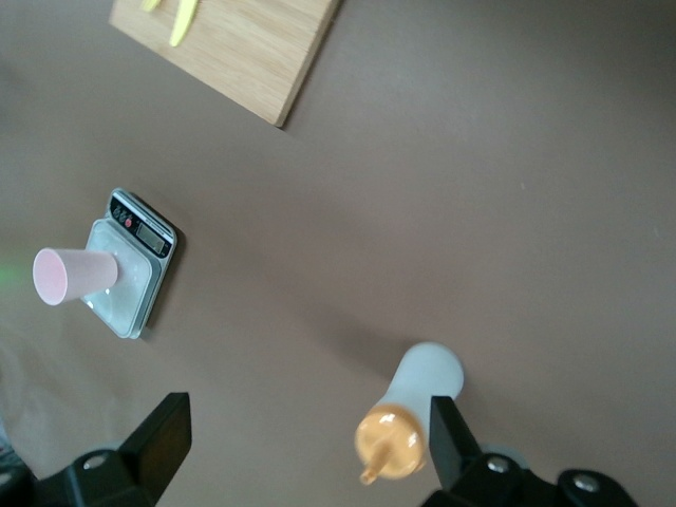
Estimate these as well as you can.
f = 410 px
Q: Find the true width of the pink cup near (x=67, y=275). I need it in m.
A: 0.067
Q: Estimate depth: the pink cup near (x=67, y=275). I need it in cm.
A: 53.1
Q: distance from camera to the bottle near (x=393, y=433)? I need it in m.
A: 0.313
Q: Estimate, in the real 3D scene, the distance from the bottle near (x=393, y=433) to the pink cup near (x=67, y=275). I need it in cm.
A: 46.9
